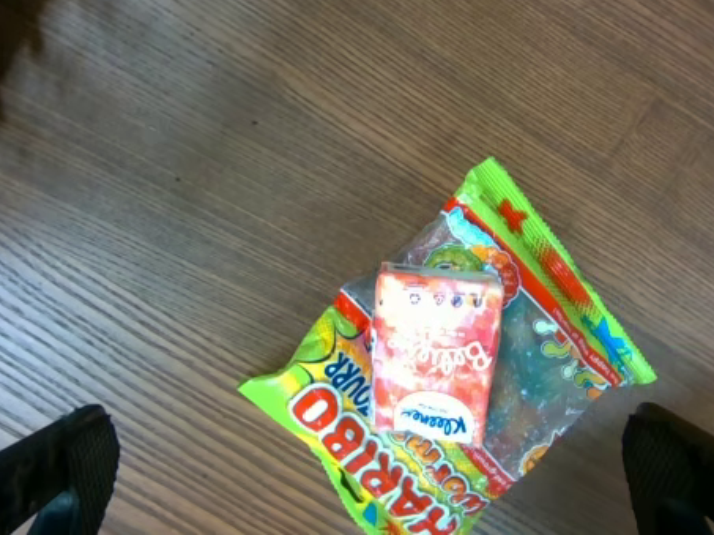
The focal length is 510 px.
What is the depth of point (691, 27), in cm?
25.4
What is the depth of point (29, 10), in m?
0.230
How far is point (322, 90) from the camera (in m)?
0.245
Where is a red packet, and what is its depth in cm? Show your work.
Position in the image: (437, 321)
Opposite edges: (425, 436), (441, 271)
Apparent size = √((441 - 425)² + (436 - 271)²) = 166 px
Real size ≈ 7.3 cm
Distance from the camera = focal length · real size / apparent size = 510 · 7.3 / 166 = 22.4 cm
